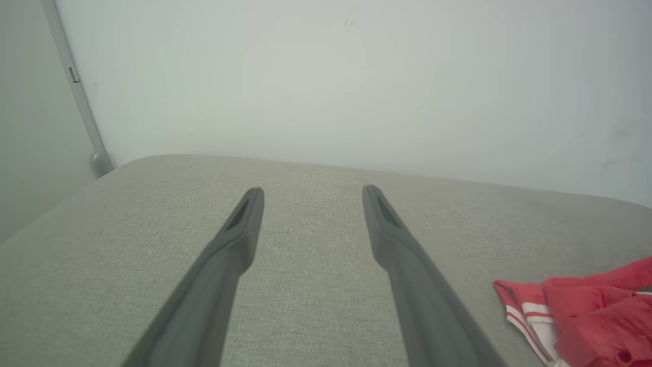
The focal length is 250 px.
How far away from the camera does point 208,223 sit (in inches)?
12.22

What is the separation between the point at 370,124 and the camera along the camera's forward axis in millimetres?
630

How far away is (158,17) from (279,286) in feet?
2.110

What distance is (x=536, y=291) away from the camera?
0.789ft

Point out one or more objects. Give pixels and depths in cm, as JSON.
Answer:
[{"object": "wall", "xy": [357, 76], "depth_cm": 57.8}]

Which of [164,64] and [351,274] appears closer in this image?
[351,274]

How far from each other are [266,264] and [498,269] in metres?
0.259

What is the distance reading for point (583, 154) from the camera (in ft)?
2.077

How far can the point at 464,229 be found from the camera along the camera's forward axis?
0.337m

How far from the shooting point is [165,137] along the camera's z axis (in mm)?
696

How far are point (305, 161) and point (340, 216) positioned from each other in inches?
14.67

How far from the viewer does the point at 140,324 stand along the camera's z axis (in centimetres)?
20.0

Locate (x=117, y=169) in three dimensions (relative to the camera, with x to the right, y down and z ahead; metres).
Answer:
(-0.373, -0.009, 0.443)

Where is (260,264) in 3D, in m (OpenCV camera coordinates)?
(-0.066, 0.094, 0.259)

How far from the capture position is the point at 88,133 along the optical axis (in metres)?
0.673

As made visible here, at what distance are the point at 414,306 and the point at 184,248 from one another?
0.915 feet

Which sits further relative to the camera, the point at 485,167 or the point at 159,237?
the point at 485,167

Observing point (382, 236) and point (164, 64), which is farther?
point (164, 64)
